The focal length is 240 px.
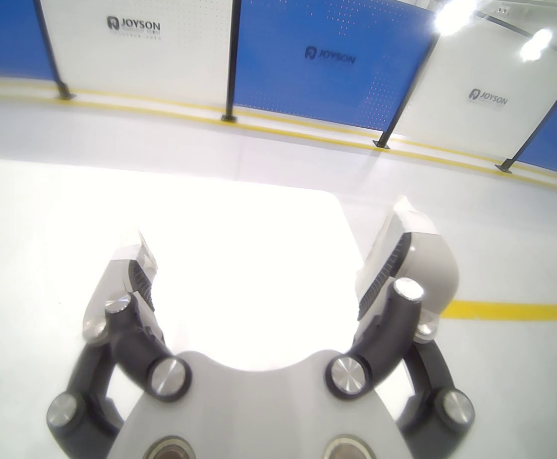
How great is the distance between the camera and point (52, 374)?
20.8cm

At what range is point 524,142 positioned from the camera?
2.19 m

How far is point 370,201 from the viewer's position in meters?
1.61

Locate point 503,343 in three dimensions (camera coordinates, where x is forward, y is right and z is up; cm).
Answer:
(110.4, 104.9, -53.4)

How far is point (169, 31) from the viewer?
1534 millimetres

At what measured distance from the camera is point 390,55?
1.70 m

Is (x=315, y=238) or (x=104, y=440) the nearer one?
(x=104, y=440)

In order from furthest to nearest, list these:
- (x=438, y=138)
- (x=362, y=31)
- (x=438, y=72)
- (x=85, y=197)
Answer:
1. (x=438, y=138)
2. (x=438, y=72)
3. (x=362, y=31)
4. (x=85, y=197)

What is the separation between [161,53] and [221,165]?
1.03m

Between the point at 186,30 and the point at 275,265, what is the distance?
6.568 ft

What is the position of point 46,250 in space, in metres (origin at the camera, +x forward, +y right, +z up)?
(0.288, -0.305, -0.029)

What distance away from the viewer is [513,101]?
1.91 meters

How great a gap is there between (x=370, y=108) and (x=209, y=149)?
4.618ft

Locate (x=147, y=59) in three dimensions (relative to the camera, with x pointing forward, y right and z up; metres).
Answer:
(1.658, -1.006, 1.304)

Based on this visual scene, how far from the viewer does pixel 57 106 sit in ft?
5.51

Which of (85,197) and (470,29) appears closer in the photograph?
(85,197)

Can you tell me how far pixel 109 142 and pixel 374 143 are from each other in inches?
85.89

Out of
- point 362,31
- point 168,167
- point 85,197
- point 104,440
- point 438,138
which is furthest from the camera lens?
point 438,138

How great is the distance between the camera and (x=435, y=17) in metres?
1.51

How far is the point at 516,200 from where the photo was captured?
2.02 metres

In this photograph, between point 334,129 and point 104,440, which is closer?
point 104,440

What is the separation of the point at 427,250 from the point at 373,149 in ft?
7.52

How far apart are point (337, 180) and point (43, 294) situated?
5.443 ft
